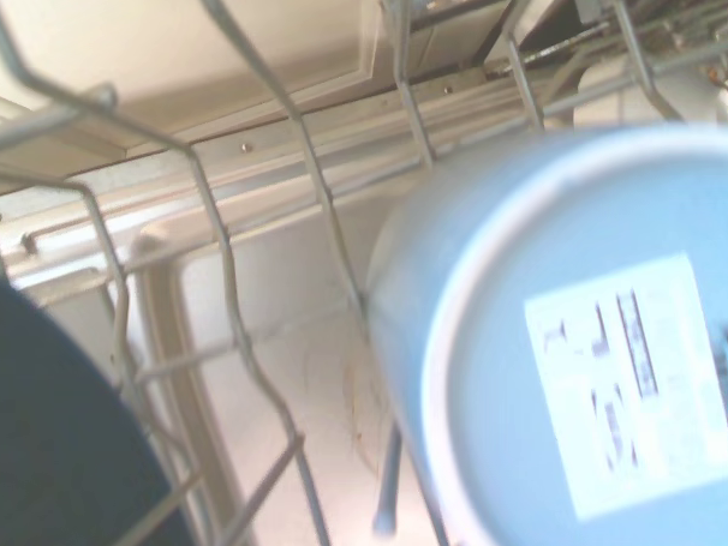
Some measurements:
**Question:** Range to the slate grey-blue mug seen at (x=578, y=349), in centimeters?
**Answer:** around 10.6 cm

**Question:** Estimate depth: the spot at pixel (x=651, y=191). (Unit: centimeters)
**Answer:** around 10.4 cm

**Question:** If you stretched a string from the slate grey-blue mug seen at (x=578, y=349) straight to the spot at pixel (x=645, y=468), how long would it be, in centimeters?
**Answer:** around 2.0 cm

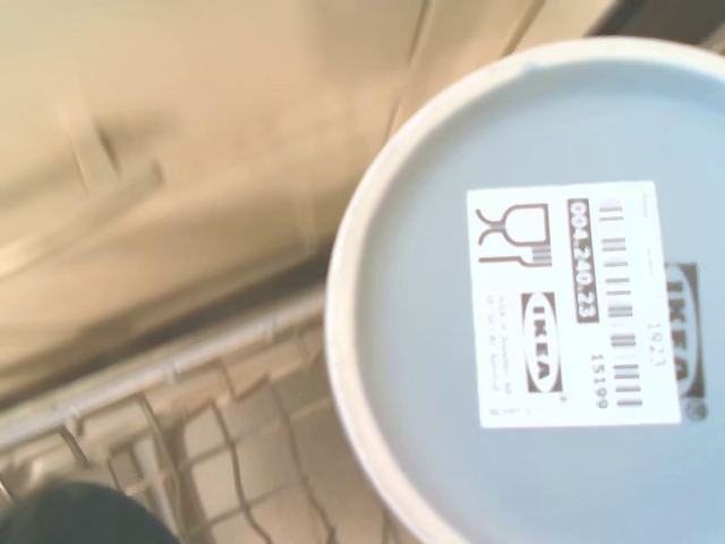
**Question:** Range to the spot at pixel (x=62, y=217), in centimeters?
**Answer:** around 26.9 cm

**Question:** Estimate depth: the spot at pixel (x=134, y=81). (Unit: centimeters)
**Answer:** around 27.5 cm

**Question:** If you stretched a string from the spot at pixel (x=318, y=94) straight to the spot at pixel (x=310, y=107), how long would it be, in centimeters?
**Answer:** around 0.6 cm

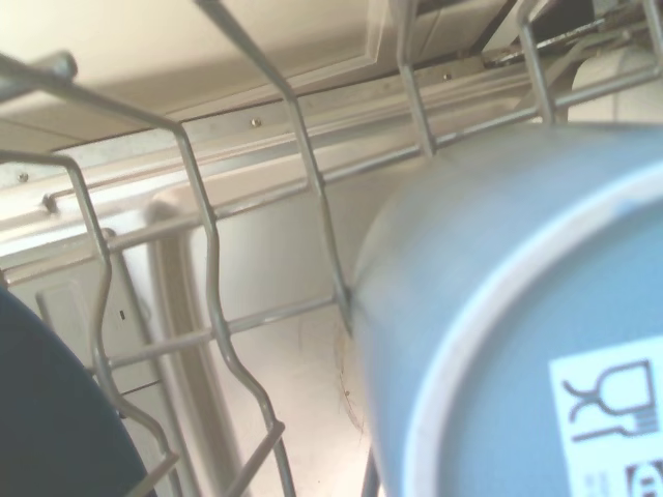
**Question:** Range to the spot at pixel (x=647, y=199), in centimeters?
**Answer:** around 6.3 cm

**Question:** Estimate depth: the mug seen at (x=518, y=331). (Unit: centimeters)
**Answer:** around 6.7 cm

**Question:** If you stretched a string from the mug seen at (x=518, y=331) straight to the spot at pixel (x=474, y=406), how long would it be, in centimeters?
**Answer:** around 0.9 cm

